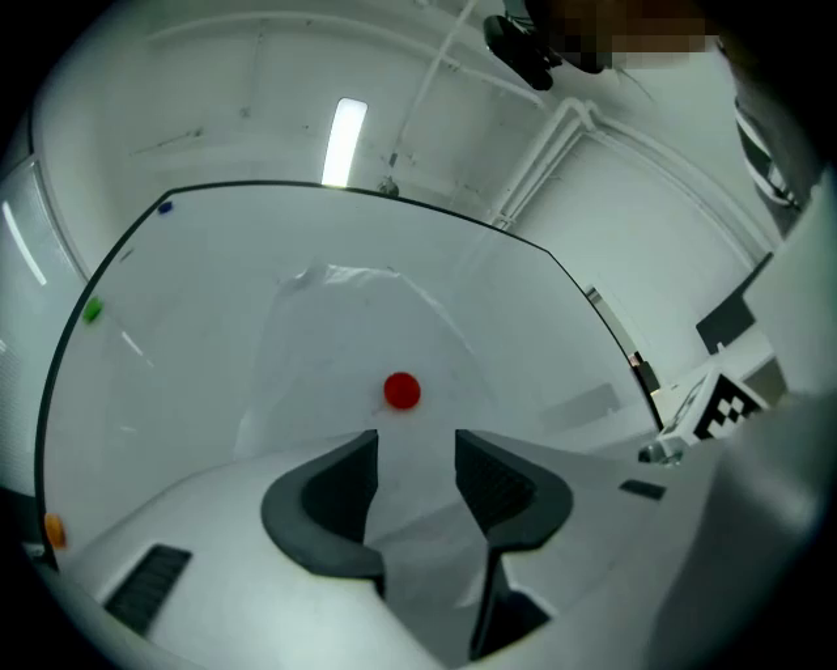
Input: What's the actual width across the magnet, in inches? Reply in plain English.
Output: 1.1 inches wide.
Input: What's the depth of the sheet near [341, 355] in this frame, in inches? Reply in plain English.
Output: It's about 5.9 inches away.
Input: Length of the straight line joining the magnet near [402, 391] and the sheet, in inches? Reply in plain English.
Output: About 2.2 inches apart.
